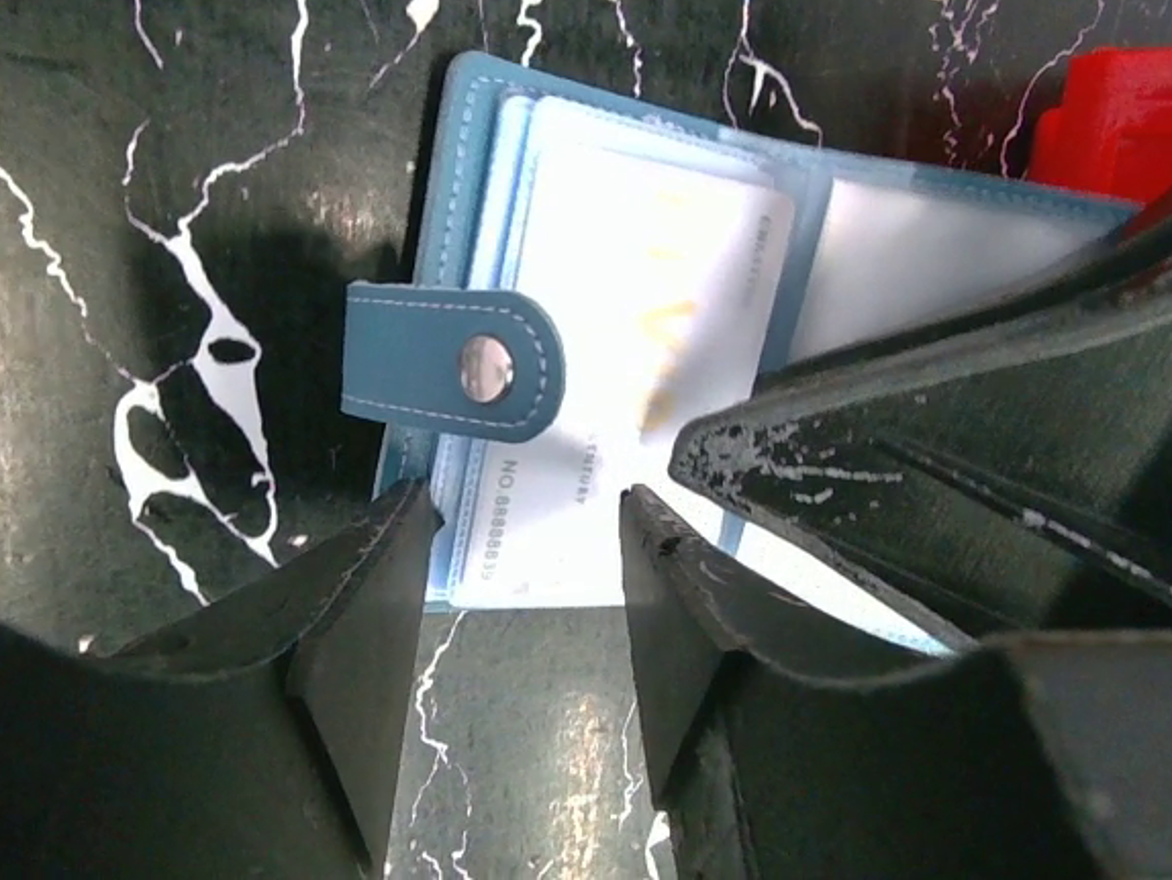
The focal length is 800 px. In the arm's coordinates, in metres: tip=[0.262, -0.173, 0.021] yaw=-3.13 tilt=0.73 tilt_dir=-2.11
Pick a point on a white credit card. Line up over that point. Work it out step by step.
White credit card: pixel (631, 309)
Going straight down, the gripper lands at: (518, 498)
Gap right in the picture ≈ 0.020 m
Gap up in the picture ≈ 0.035 m
Picture right, in the arm's axes = (cos(yaw), sin(yaw)) = (cos(-3.13), sin(-3.13)) = (-1.000, -0.012)
Picture up, in the arm's axes = (-sin(yaw), cos(yaw)) = (0.012, -1.000)
Move = gap right * picture right + gap up * picture up = 0.020 * (-1.000, -0.012) + 0.035 * (0.012, -1.000) = (-0.020, -0.035) m
Target = tip + move = (0.262, -0.173) + (-0.020, -0.035) = (0.242, -0.208) m
Length of the move = sqrt((-0.020)^2 + (-0.035)^2) = 0.040 m
Lined up to begin with (within 0.02 m)? 0.040 >= 0.02, so no
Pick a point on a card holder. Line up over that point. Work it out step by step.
Card holder: pixel (938, 237)
Going straight down, the gripper lands at: (518, 498)
Gap right in the picture ≈ 0.084 m
Gap up in the picture ≈ 0.048 m
Picture right, in the arm's axes = (cos(yaw), sin(yaw)) = (cos(-3.13), sin(-3.13)) = (-1.000, -0.012)
Picture up, in the arm's axes = (-sin(yaw), cos(yaw)) = (0.012, -1.000)
Move = gap right * picture right + gap up * picture up = 0.084 * (-1.000, -0.012) + 0.048 * (0.012, -1.000) = (-0.083, -0.049) m
Target = tip + move = (0.262, -0.173) + (-0.083, -0.049) = (0.179, -0.222) m
Length of the move = sqrt((-0.083)^2 + (-0.049)^2) = 0.096 m
Lined up to begin with (within 0.02 m)? 0.096 >= 0.02, so no
